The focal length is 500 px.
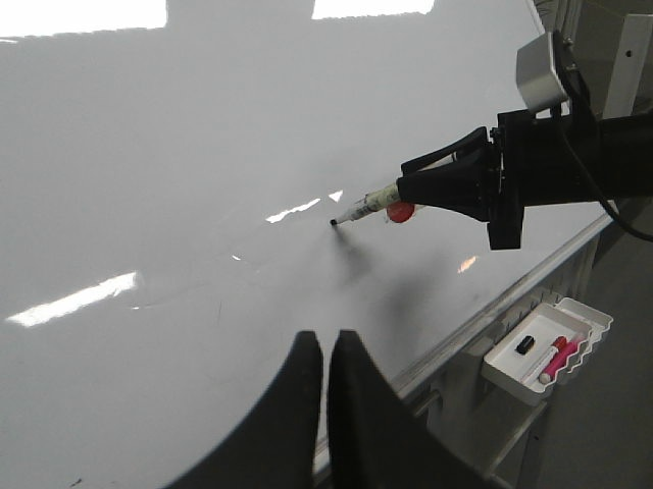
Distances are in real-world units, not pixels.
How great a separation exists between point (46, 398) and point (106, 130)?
0.556ft

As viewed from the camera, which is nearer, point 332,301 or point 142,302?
point 142,302

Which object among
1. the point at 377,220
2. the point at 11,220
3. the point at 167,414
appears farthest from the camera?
the point at 377,220

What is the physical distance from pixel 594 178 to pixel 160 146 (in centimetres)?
29.7

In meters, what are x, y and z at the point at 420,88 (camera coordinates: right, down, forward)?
(0.106, -0.153, 0.569)

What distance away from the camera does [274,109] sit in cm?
43.2

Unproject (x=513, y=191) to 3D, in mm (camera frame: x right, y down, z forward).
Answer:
(127, -23, 345)

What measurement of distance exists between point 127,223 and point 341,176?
0.203m

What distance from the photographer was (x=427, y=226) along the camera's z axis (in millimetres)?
531

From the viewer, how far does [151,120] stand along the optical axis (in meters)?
0.359

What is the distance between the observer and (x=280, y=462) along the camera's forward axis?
65 millimetres

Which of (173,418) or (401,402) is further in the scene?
(173,418)

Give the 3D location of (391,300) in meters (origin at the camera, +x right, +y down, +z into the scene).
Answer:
(0.061, 0.072, 0.477)

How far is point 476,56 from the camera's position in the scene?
2.153 ft

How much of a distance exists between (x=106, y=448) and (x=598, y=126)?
368 millimetres

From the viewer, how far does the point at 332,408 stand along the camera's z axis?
0.098 m

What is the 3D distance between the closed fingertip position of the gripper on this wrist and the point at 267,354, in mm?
277

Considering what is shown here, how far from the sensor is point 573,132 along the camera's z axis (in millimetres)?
334

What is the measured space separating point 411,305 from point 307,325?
129 millimetres

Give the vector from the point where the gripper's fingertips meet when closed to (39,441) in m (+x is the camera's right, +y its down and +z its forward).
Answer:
(-0.159, 0.087, 0.164)

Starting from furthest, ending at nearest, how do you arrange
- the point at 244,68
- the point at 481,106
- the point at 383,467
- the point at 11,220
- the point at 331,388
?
1. the point at 481,106
2. the point at 244,68
3. the point at 11,220
4. the point at 331,388
5. the point at 383,467

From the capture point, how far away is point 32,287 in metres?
0.294

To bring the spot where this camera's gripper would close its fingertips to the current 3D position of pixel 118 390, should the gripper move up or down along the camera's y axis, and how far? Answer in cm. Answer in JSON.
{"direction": "down", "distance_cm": 6.9}

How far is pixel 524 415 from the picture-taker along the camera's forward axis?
101.0cm

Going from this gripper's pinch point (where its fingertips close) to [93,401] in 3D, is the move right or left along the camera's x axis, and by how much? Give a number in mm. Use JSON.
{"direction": "left", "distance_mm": 138}

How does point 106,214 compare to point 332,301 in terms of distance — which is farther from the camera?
point 332,301

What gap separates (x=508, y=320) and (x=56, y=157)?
0.634m
